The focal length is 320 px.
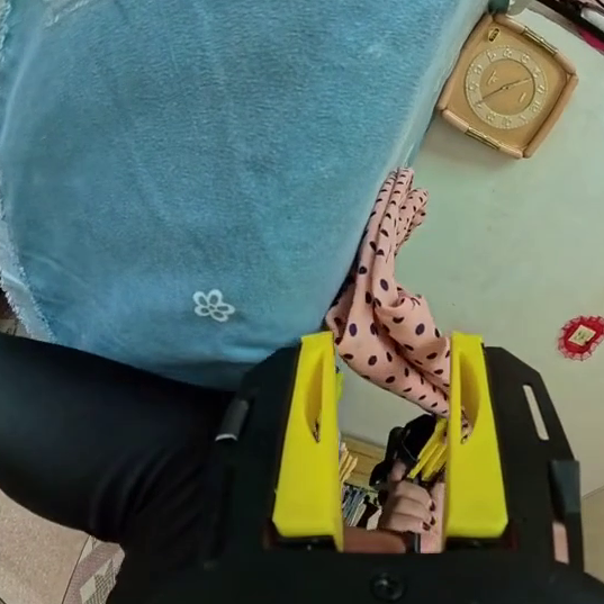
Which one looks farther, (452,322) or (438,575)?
(452,322)

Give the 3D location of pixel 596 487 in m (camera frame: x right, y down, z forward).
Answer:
(2.178, 1.398, 1.384)

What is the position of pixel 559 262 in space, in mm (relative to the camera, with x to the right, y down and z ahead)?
(805, -157, 781)

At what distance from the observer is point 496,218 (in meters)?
0.800

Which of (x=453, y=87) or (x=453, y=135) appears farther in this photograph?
(x=453, y=135)

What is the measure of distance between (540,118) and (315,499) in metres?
0.923

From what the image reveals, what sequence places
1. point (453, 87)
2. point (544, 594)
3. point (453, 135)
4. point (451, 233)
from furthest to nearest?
point (451, 233), point (453, 135), point (453, 87), point (544, 594)

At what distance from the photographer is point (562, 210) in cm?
69.5

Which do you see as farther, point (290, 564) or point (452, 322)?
point (452, 322)

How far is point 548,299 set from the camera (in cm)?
86.7

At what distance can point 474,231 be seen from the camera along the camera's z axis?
850 mm

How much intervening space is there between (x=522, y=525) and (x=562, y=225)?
3.372 feet

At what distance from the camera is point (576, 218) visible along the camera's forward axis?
68.7 cm

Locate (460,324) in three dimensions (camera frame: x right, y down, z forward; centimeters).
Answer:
(58.1, 7.4, 106.2)

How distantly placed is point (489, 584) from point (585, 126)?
3.356ft

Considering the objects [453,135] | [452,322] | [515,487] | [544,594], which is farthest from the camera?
[452,322]

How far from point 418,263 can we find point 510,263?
0.994 feet

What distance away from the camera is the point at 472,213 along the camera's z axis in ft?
2.690

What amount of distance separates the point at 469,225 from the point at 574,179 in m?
0.351

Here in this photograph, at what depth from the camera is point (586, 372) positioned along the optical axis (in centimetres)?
95.3

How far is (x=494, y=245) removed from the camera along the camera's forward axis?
33.39 inches

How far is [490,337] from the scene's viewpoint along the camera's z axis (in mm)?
1046

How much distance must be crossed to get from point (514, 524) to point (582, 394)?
1616 mm
